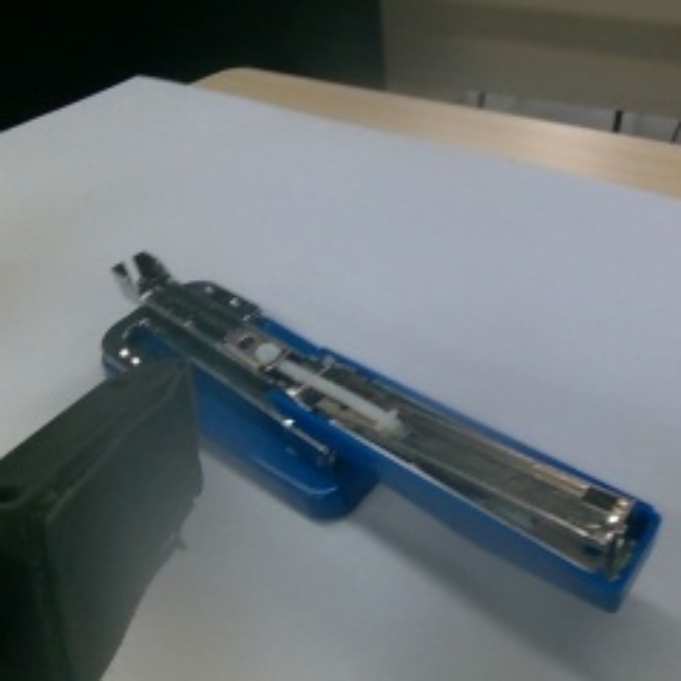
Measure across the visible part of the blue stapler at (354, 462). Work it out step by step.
Real size ≈ 4.6 cm
Edges: (327, 517), (396, 380)
Size in pixels = sqrt((396 - 327)^2 + (517 - 380)^2) = 153 px
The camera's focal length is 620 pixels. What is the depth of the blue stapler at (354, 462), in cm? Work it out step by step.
Distance from the camera = focal length * real size / size in pixels = 620 * 4.6 / 153 = 18.6 cm
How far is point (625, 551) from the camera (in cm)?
13.6
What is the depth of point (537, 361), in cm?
23.0
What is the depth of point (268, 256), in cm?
30.5
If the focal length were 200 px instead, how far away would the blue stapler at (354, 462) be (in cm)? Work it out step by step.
Distance from the camera = focal length * real size / size in pixels = 200 * 4.6 / 153 = 6.0 cm
